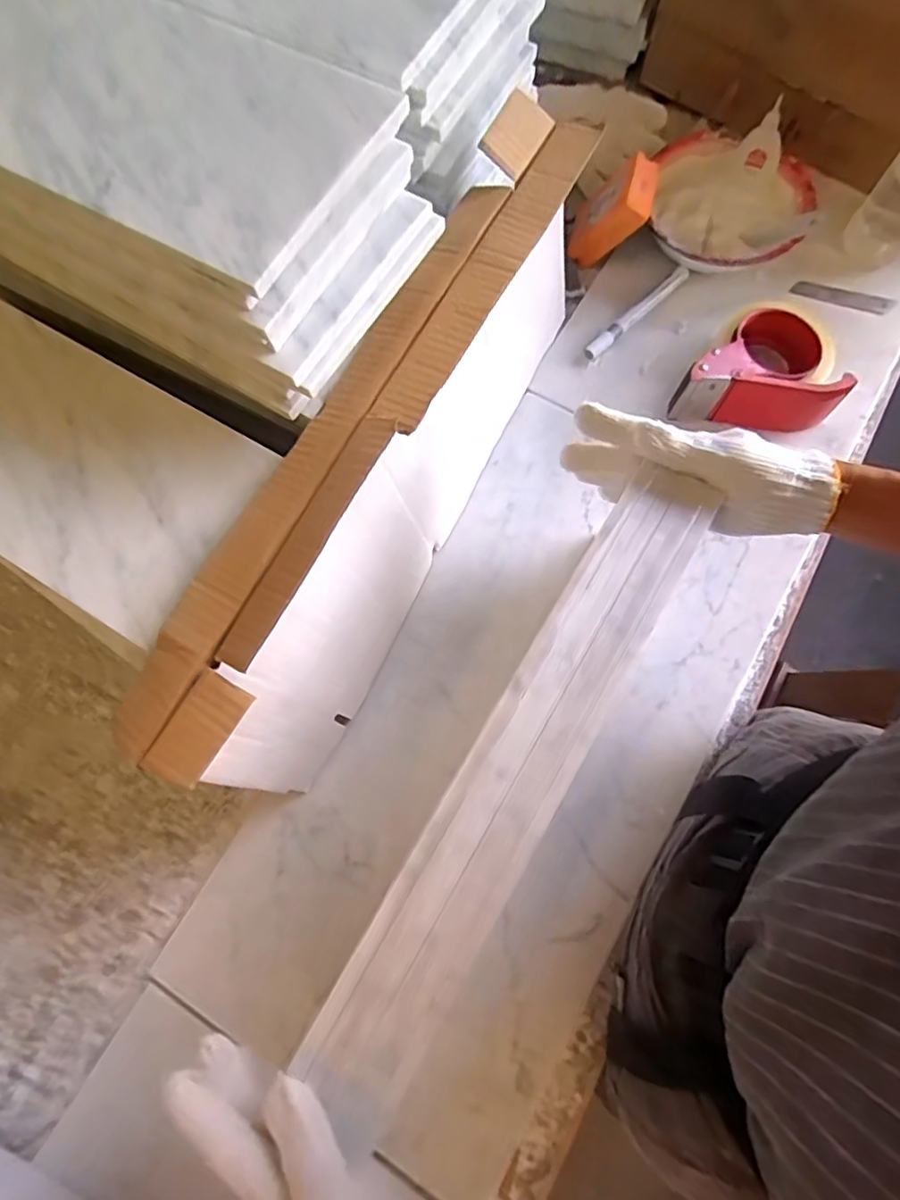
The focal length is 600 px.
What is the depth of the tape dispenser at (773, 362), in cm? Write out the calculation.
Edges: (680, 383), (857, 381)
Physical span ≈ 17.2 cm
Apparent span = sqrt((857 - 680)^2 + (383 - 381)^2) = 177 px
Depth = focal length * physical span / apparent span = 600 * 17.2 / 177 = 58.3 cm
